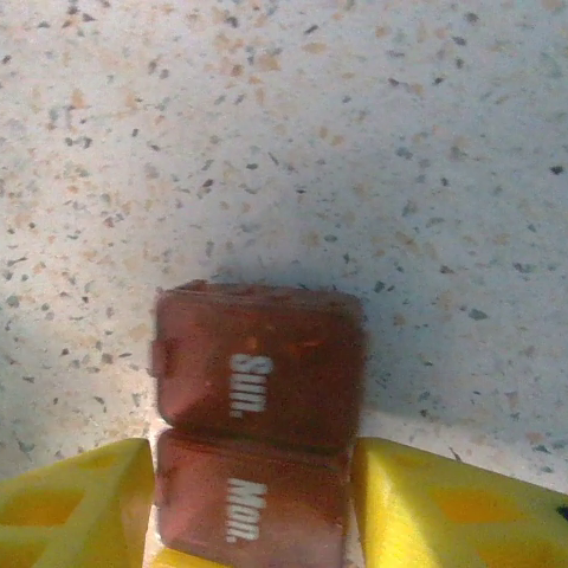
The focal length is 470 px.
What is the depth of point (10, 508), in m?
0.067
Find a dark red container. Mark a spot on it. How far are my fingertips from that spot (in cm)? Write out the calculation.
Where the fingertips would meet: pixel (251, 460), depth: about 9.3 cm
Dark red container: pixel (240, 503), depth: about 9.0 cm
Forward = object depth - fingertip depth = 9.0 - 9.3 = -0.3 cm
Right of the fingertips: about -0.2 cm
Down from the fingertips: about 0.7 cm
Distance = sqrt(forward^2 + right^2 + down^2) = sqrt((-0.3)^2 + (-0.2)^2 + 0.7^2) = 0.8 cm
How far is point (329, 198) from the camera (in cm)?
10.0
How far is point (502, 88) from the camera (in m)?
0.090
